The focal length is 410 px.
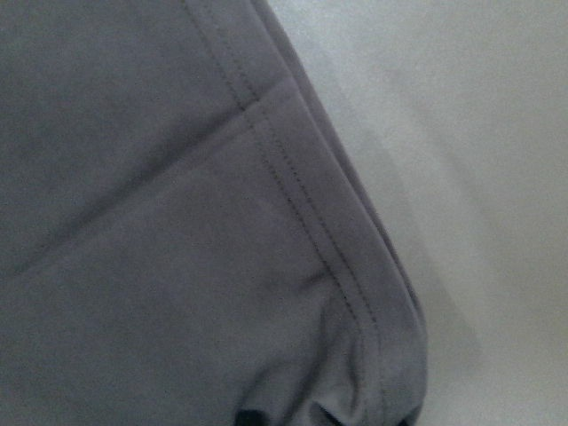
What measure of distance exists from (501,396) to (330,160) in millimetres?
103

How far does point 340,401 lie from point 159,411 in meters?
0.06

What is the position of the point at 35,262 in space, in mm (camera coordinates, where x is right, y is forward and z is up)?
(-88, 144, -18)

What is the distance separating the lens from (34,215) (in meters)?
0.14

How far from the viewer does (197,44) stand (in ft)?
0.48

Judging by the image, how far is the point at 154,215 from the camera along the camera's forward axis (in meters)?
0.14

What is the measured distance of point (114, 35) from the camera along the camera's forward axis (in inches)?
5.78

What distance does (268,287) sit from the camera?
14.3cm

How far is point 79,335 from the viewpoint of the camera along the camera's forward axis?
5.63 inches

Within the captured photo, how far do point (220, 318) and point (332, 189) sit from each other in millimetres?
59

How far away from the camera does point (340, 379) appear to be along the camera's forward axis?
0.14m

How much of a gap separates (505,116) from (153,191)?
0.423 feet

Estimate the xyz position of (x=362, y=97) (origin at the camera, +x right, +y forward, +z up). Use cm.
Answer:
(2.8, 14.8, 4.1)

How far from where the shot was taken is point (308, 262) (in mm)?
143

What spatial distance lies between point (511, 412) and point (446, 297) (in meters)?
0.05

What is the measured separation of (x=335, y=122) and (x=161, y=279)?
8.3 centimetres

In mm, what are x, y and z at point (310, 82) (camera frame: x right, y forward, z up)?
(9, 146, 46)

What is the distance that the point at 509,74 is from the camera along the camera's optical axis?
5.86 inches
